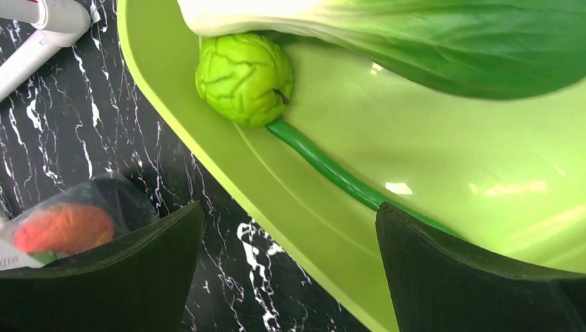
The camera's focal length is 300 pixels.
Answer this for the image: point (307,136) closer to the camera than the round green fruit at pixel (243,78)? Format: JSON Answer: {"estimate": false}
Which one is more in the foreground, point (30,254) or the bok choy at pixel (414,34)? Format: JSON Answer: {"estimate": "bok choy at pixel (414,34)"}
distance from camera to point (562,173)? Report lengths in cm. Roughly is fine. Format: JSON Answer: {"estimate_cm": 19}
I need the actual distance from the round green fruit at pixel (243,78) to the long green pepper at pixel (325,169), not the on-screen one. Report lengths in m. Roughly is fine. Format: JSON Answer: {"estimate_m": 0.09}
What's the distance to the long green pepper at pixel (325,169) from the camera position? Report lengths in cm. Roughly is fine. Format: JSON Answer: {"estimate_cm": 24}
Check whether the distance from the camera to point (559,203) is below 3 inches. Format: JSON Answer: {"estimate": false}
